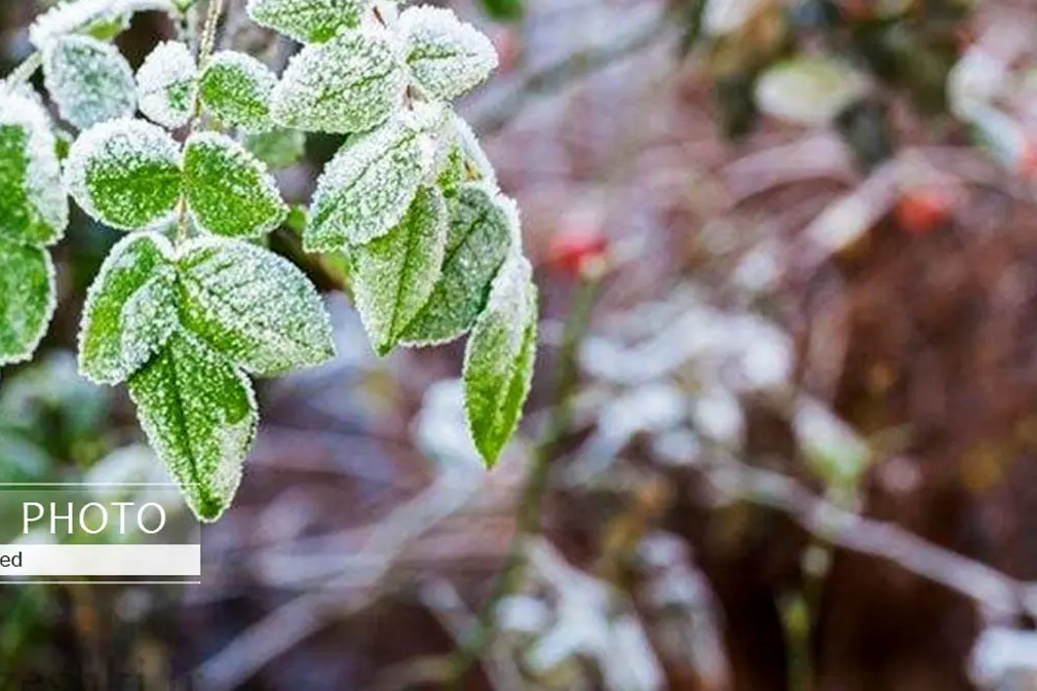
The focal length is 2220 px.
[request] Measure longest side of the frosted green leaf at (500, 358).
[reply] 3.2 cm.
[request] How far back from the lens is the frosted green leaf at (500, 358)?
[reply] 33.9 cm.
